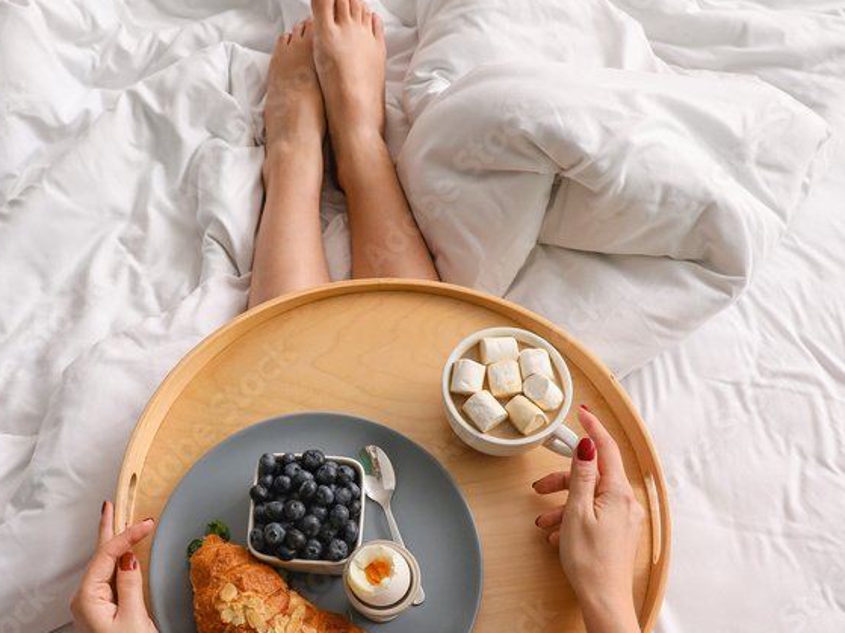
**Question:** How wide do my fingers need to spread to hold the white mug, in cm?
**Answer:** Around 10.4 cm.

**Question:** Give the true size of the metal spoon along its longest axis. In cm, please.
**Answer:** Around 13.4 cm.

**Question:** How far would I have to move to get from the croissant located at (x=271, y=623) to the metal spoon located at (x=383, y=493) in a straight line, in cm?
**Answer:** Around 15.4 cm.

**Question:** I want to know how far the metal spoon is from the camera. In cm, please.
**Answer:** Around 81.0 cm.

